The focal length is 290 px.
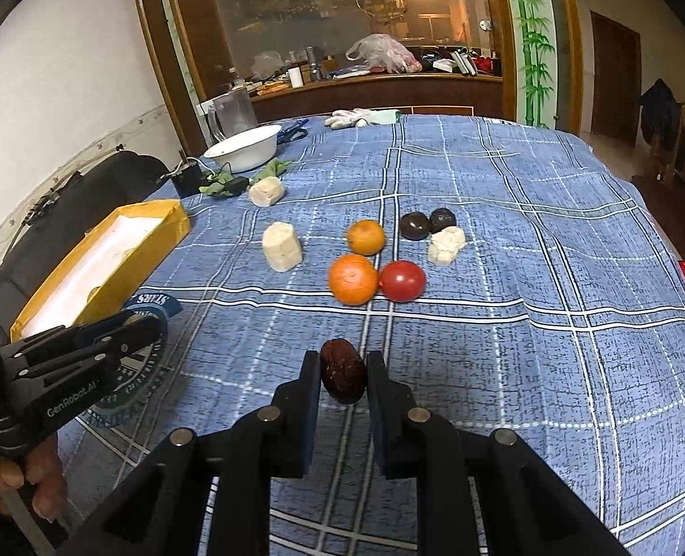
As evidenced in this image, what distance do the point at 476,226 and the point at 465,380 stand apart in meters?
0.157

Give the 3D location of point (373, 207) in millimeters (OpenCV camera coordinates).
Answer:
(33, -75, 296)

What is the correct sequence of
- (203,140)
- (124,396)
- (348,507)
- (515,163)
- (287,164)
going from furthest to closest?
(203,140)
(287,164)
(515,163)
(124,396)
(348,507)

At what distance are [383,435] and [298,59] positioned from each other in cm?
129.5

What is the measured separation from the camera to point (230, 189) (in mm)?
382

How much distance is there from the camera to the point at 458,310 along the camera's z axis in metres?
0.185

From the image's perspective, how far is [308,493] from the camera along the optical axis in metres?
0.116

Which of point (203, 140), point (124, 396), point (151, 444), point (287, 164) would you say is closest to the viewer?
point (151, 444)

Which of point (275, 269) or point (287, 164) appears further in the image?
point (287, 164)

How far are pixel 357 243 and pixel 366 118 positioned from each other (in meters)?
0.420

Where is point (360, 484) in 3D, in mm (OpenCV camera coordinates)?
(9, 102, 116)

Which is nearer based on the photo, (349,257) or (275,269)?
(349,257)

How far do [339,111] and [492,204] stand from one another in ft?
1.535

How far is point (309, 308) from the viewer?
212 millimetres

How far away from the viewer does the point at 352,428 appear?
0.141 meters

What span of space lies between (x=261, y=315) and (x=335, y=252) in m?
0.086

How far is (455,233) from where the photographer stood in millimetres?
225

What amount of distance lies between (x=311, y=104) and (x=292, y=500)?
1.045 metres

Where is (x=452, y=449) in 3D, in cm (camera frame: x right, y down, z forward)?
(2.7, 4.2, 5.8)

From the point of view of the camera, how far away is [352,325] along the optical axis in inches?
7.63

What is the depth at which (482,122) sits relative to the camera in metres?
0.460

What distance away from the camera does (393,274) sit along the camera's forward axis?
0.190 metres

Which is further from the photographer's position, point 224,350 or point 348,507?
point 224,350
